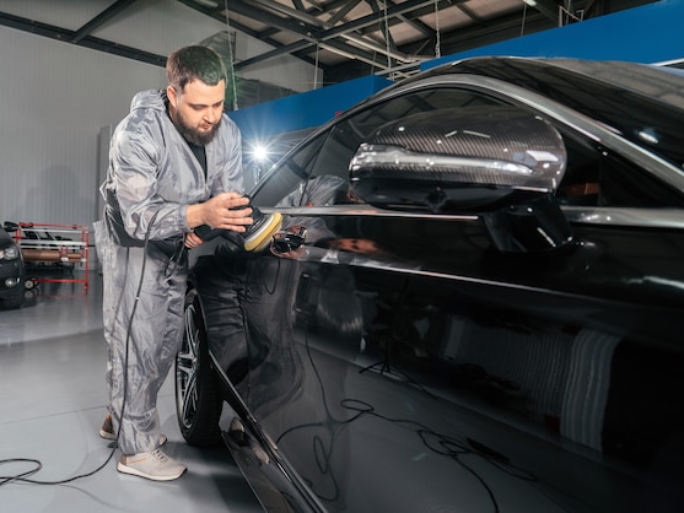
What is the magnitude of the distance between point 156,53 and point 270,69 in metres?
3.15

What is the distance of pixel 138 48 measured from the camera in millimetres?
11557

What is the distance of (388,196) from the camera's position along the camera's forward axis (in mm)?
690

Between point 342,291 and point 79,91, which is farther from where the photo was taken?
point 79,91

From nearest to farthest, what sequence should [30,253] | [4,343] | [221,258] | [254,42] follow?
[221,258] < [4,343] < [30,253] < [254,42]

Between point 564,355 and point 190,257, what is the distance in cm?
163

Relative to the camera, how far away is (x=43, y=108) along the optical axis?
35.1 ft

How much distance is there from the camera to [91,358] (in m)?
3.67

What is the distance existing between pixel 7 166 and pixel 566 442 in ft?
38.7

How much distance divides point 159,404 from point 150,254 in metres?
1.17

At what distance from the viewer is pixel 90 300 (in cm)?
685

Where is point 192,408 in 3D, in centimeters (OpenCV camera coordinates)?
(-59, 60, 215)

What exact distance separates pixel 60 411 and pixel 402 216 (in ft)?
7.54

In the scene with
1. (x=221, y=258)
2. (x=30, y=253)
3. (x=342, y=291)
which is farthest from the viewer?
(x=30, y=253)

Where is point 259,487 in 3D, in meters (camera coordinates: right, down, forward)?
(-0.21, 0.58, 1.36)

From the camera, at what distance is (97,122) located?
11.4 m

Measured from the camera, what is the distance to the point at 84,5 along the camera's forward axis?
418 inches

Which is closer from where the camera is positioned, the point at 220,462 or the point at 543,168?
the point at 543,168

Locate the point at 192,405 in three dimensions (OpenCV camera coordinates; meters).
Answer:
(-0.59, 0.59, 2.15)

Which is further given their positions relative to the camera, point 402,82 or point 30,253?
point 30,253

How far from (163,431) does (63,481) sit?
54 centimetres

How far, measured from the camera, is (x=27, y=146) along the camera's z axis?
34.5 ft

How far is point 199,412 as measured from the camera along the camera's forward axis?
6.74ft
